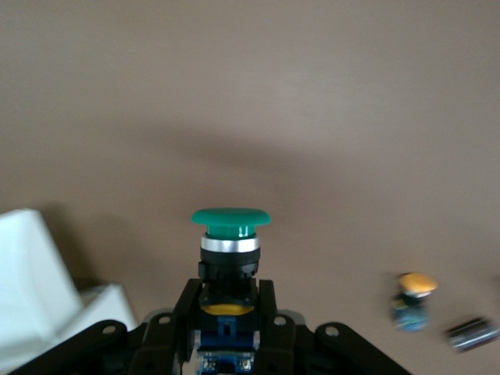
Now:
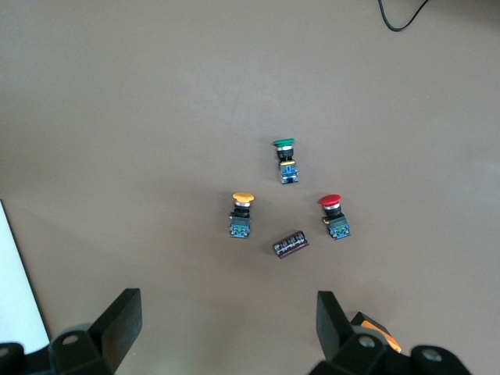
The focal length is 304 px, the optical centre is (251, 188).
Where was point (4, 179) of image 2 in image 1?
[119, 261]
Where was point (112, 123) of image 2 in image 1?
[249, 195]
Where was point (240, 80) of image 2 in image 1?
[420, 137]
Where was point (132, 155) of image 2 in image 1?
[274, 232]
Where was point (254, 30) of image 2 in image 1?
[445, 68]
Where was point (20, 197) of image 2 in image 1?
[139, 281]
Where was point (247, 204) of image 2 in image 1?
[426, 293]
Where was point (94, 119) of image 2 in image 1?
[226, 191]
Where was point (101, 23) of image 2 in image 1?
[237, 70]
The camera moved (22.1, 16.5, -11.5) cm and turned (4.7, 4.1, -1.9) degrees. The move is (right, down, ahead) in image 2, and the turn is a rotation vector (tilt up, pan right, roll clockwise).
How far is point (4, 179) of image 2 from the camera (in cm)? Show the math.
Same point in image 1: (119, 261)
Lens distortion: small
Without the rotation = (119, 261) rotated by (-4.7, -4.1, 1.9) degrees = (86, 286)
Parallax in y = 286 - 179 = 107 px
Pixels from centre = 286 - 188 = 98 px
Depth = (focal length * move down - pixels from centre * move ahead) / parallax = (304 * 16.5 - 98 * (-11.5)) / 107 = (5016 - (-1127)) / 107 = 6143 / 107 = 57.4 cm
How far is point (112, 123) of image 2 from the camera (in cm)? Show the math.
Same point in image 1: (249, 195)
Lens distortion: small
Without the rotation = (249, 195) rotated by (-4.7, -4.1, 1.9) degrees = (226, 220)
Parallax in x = 226 - 112 = 114 px
Pixels from centre = 226 - 251 = -25 px
Depth = (focal length * move right - pixels from centre * move ahead) / parallax = (304 * 22.1 - (-25) * (-11.5)) / 114 = (6718.4 - 287.5) / 114 = 6430.9 / 114 = 56.4 cm
